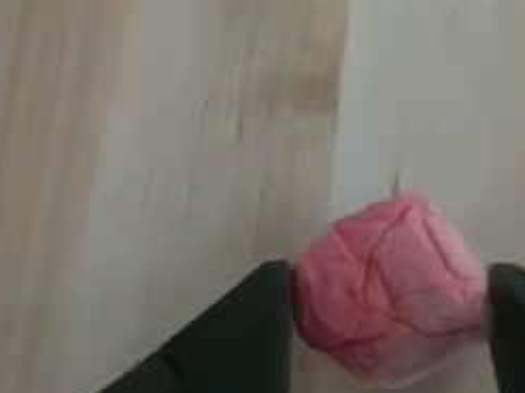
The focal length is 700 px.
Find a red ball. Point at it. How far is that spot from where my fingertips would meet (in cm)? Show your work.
Where the fingertips would meet: at (405, 291), depth ≈ 10.9 cm
Red ball: at (390, 275), depth ≈ 9.8 cm
Forward = object depth - fingertip depth = 9.8 - 10.9 = -1.1 cm
Right of the fingertips ≈ -0.3 cm
Down from the fingertips ≈ -0.4 cm
Total distance = √(forward² + right² + down²) = √((-1.1)² + (-0.3)² + (-0.4)²) = 1.2 cm
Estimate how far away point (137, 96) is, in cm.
13.3
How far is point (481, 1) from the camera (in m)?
0.132
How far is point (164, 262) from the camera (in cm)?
12.3
